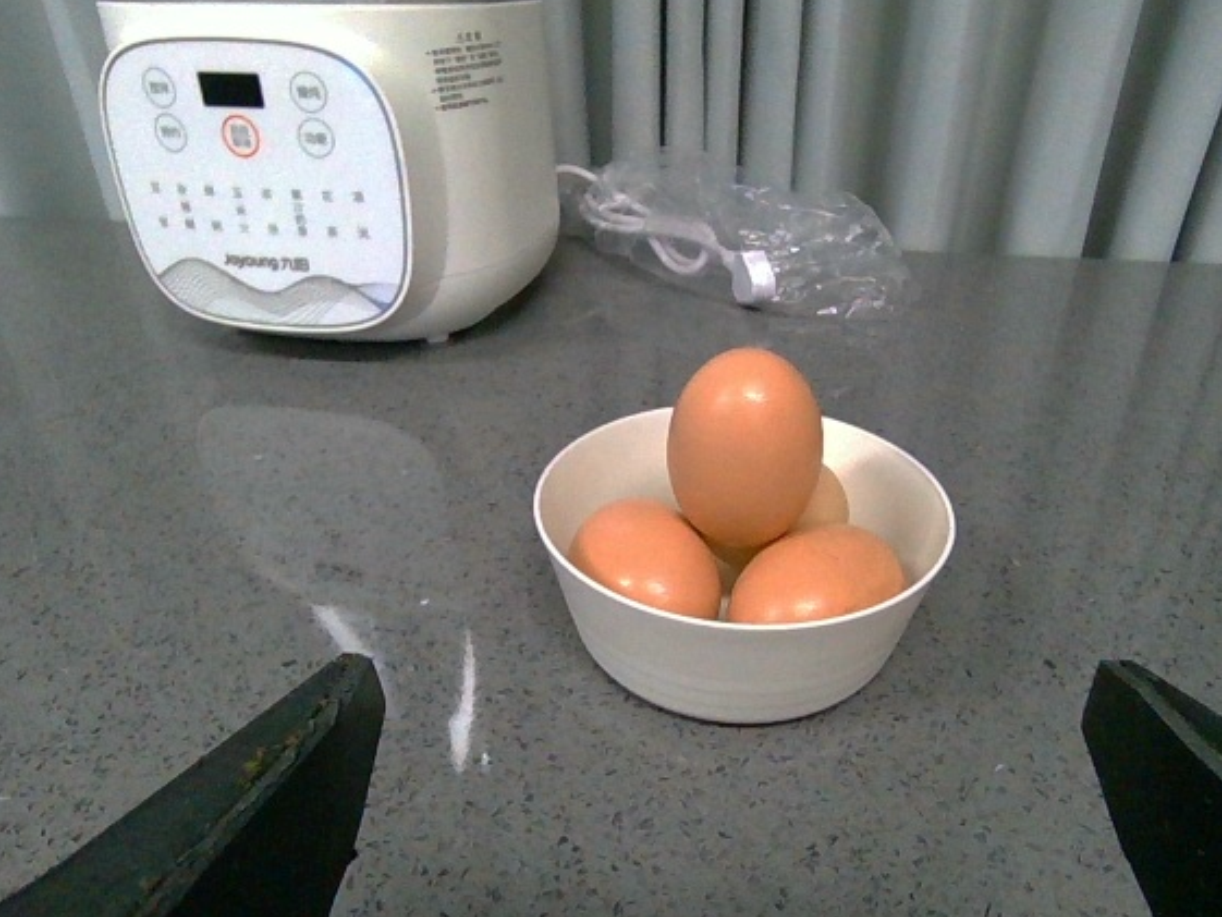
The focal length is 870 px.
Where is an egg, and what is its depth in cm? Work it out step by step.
Location: (634, 543)
Edges: (587, 521), (720, 587)
Span in the image = √((720 − 587)² + (587 − 521)²) = 148 px
True span ≈ 4.3 cm
Depth = focal length × true span ÷ span in the image = 870 × 4.3 ÷ 148 = 25.3 cm
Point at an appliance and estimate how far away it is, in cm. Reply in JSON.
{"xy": [330, 138], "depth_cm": 38.2}
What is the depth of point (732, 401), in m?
0.23
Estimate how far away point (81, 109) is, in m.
0.68
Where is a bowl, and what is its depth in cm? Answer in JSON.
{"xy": [706, 671], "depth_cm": 22.1}
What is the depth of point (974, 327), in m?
0.51
